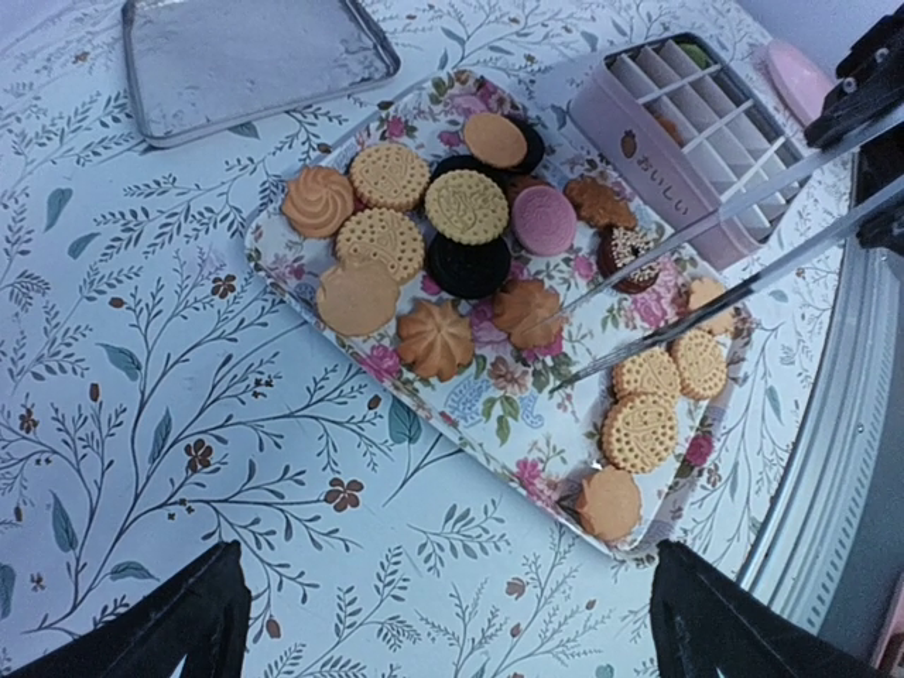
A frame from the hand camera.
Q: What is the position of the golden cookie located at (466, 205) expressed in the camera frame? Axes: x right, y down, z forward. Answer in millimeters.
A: [10, -71, 262]
